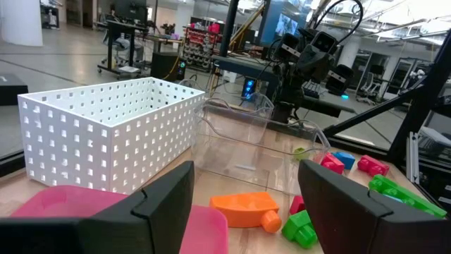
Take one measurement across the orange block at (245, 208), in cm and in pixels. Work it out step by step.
Real size ≈ 4.7 cm
Edges: (245, 193), (245, 227)
Size in the image = 227 - 193 = 34 px
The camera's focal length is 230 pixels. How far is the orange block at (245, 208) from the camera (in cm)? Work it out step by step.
Distance = focal length * real size / size in the image = 230 * 4.7 / 34 = 31.8 cm
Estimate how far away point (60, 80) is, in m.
3.082
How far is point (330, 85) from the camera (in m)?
0.543
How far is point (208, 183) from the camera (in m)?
0.402
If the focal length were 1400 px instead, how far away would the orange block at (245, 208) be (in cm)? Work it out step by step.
Distance = focal length * real size / size in the image = 1400 * 4.7 / 34 = 193.5 cm
